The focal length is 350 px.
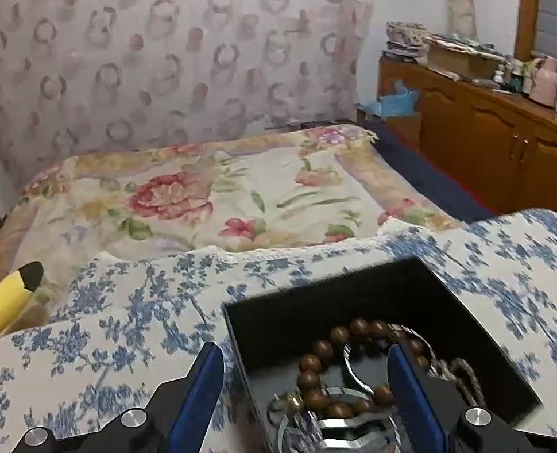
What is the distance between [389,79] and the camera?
1.98m

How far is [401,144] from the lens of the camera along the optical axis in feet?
4.17

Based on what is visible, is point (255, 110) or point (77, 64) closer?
point (77, 64)

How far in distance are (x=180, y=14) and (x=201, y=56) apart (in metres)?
0.28

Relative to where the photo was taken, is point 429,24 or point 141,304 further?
point 429,24

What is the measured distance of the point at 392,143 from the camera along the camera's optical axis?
126.6 centimetres

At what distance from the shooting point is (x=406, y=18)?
190.2cm

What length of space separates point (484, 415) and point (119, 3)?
2021 mm

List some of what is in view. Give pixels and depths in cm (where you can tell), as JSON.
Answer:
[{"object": "metal chain", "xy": [464, 373]}, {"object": "open black box", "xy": [363, 281], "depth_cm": 20.9}, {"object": "brown wooden bead bracelet", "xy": [313, 363]}, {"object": "pink-flowered bedspread", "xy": [202, 202], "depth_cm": 95.9}, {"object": "wooden cabinet", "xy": [509, 144], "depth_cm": 124.7}]

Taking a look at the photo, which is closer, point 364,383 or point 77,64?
point 364,383

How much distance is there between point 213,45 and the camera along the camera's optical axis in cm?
172.0

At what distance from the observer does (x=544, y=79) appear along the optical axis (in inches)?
45.83

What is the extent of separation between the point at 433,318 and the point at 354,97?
208.9 centimetres

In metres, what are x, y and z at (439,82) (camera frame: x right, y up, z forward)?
(0.810, 0.764, 1.585)

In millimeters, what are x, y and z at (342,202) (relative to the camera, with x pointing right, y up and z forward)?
(170, 65, 932)

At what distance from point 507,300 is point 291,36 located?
1925mm

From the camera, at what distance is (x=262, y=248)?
0.77m

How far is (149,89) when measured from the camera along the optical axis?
68.15 inches
